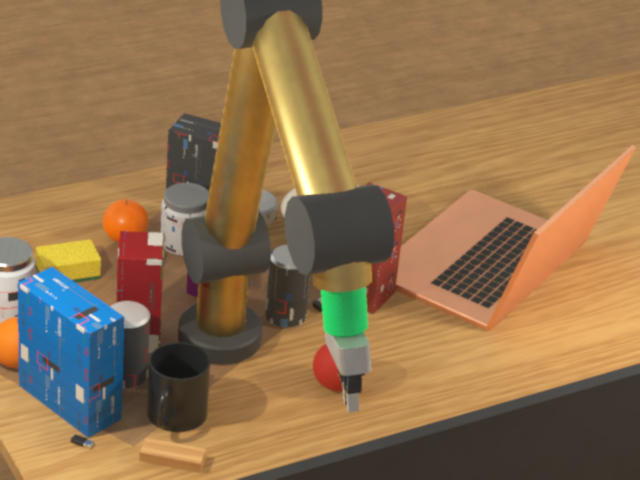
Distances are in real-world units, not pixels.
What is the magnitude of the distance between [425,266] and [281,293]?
312 mm

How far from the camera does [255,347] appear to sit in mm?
2887

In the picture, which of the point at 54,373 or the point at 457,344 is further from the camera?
the point at 457,344

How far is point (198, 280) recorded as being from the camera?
279.4 centimetres

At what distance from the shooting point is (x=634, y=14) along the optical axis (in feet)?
17.673

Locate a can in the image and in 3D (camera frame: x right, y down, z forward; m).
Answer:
(286,291), at (-0.053, 0.081, 2.917)

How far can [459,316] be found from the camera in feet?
9.903

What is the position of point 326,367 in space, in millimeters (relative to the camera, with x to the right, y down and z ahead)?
(10, 192, 2798)

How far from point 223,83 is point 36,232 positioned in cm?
177.8

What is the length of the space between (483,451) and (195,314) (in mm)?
558

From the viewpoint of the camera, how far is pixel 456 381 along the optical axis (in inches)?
113.54

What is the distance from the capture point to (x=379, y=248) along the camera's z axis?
232.4cm

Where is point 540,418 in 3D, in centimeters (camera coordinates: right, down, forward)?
(31.1, 25.2, 262.2)

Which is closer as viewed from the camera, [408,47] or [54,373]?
[54,373]

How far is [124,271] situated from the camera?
2.790 metres

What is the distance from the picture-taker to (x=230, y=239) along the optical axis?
2.756 metres

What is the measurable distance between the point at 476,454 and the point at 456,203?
78.7cm

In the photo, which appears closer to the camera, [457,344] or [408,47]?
[457,344]
